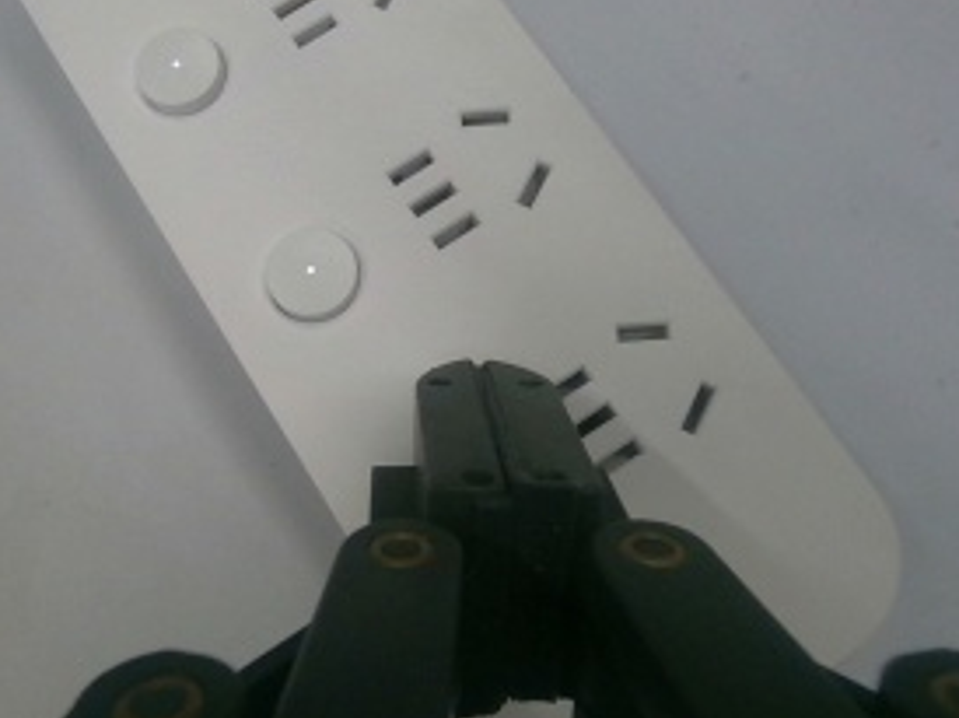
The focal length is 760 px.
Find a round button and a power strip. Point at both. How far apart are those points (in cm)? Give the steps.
Round button: at (180, 61), depth ≈ 12.1 cm
Power strip: at (407, 215), depth ≈ 11.5 cm
Difference in the image plane ≈ 4.4 cm
Depth difference = 12.1 − 11.5 = 0.6 cm
Total distance = √(difference in the image plane² + depth difference²) = √(4.4² + 0.6²) = 4.4 cm
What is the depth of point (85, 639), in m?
0.139
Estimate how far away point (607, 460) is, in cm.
10.8
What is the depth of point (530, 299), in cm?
11.1
